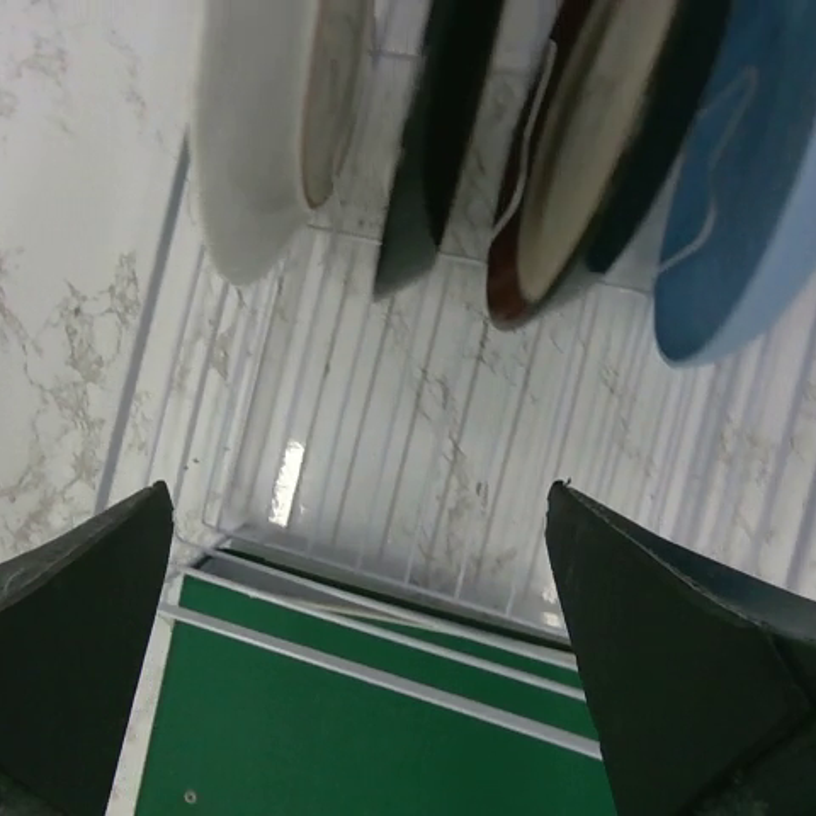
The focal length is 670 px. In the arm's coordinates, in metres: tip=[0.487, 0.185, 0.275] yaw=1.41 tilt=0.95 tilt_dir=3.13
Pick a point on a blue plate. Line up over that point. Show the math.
Blue plate: pixel (796, 67)
Spot straight below the gripper: (447, 472)
Error right in the image ≈ 0.152 m
Error up in the image ≈ 0.164 m
Image right, in the arm's axes = (cos(yaw), sin(yaw)) = (cos(1.41), sin(1.41)) = (0.160, 0.987)
Image up, in the arm's axes = (-sin(yaw), cos(yaw)) = (-0.987, 0.160)
Move = error right * image right + error up * image up = 0.152 * (0.160, 0.987) + 0.164 * (-0.987, 0.160) = (-0.138, 0.176) m
Goal = tip + move = (0.487, 0.185) + (-0.138, 0.176) = (0.349, 0.361) m
Length of the move = sqrt((-0.138)^2 + 0.176^2) = 0.224 m
Lined up to begin with (within 0.02 m)? 0.224 >= 0.02, so no
